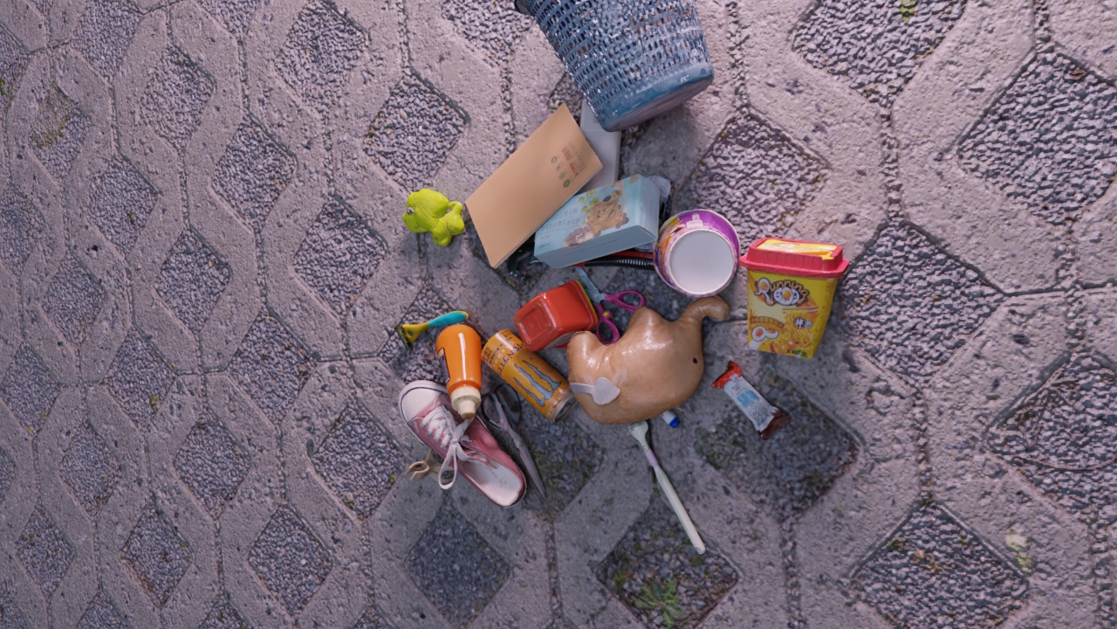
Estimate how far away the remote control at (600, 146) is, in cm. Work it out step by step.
Opposite edges: (584, 102), (586, 191)
True size across the line of sight ≈ 12.1 cm
Size in the image = sqrt((586 - 584)^2 + (191 - 102)^2) = 89 px
Focal length ≈ 800 px
Distance from the camera = focal length * true size / size in the image = 800 * 12.1 / 89 = 108.8 cm
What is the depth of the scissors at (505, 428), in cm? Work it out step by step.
Opposite edges: (507, 386), (538, 492)
True size across the line of sight ≈ 15.9 cm
Size in the image = sqrt((538 - 507)^2 + (492 - 386)^2) = 110 px
Distance from the camera = focal length * true size / size in the image = 800 * 15.9 / 110 = 115.6 cm
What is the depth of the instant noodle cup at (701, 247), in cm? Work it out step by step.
Opposite edges: (696, 209), (696, 297)
True size across the line of sight ≈ 10.8 cm
Size in the image = 297 - 209 = 88 px
Distance from the camera = focal length * true size / size in the image = 800 * 10.8 / 88 = 98.2 cm
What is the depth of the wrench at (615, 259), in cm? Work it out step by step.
Opposite edges: (506, 263), (653, 253)
True size across the line of sight ≈ 20.0 cm
Size in the image = sqrt((653 - 506)^2 + (263 - 253)^2) = 147 px
Distance from the camera = focal length * true size / size in the image = 800 * 20.0 / 147 = 108.8 cm
